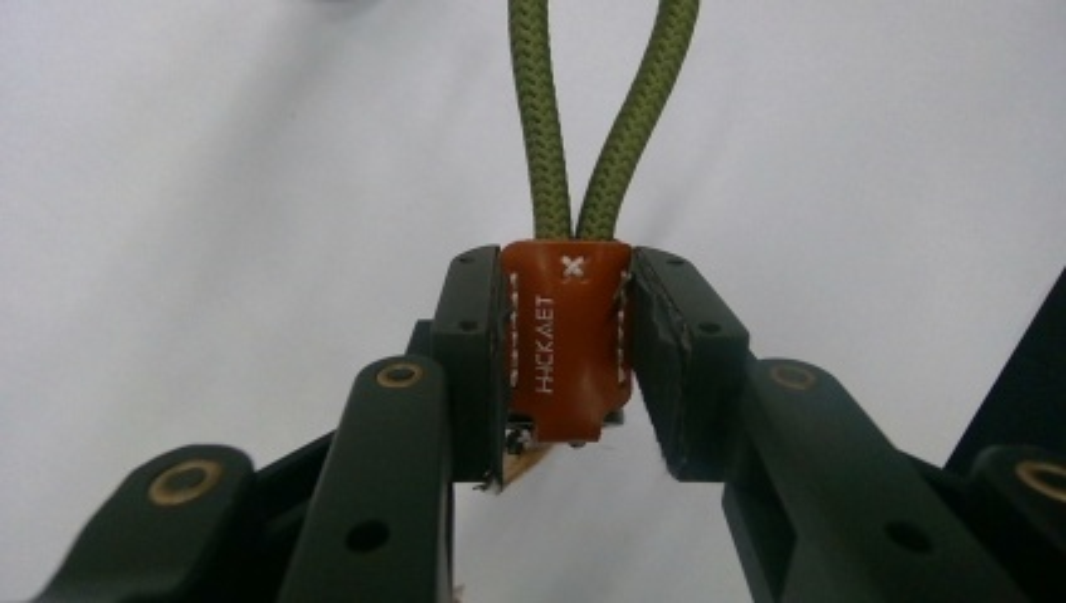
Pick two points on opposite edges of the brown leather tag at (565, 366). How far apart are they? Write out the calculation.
True size ≈ 3.5 cm
Opposite edges: (565, 242), (565, 440)
Apparent size = 440 − 242 = 198 px
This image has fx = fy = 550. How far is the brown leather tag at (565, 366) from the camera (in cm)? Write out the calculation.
Depth = focal length × true size / apparent size = 550 × 3.5 / 198 = 9.7 cm
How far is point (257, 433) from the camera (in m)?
0.19
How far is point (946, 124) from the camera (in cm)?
21.4
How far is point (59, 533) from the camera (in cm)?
18.3
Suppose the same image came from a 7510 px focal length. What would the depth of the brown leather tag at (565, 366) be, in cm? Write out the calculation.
Depth = focal length × true size / apparent size = 7510 × 3.5 / 198 = 132.8 cm
